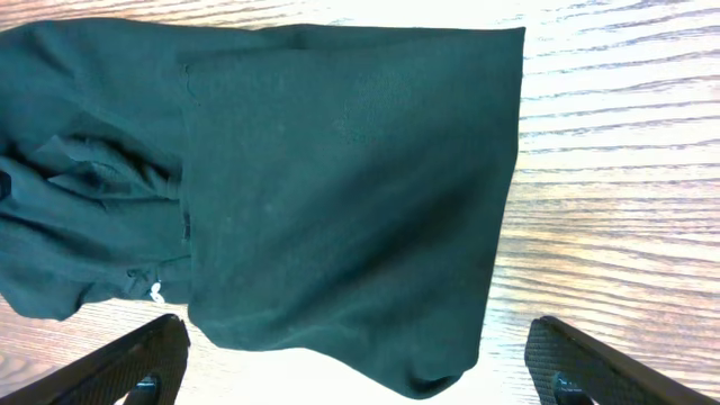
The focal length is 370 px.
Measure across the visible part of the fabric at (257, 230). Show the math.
Physical span ≈ 21.3 cm
Endpoints: (255, 350), (262, 29)
Apparent span = √((262 - 255)² + (350 - 29)²) = 321 px
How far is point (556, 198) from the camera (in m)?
0.197
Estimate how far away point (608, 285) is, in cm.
20.2
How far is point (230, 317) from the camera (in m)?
0.247
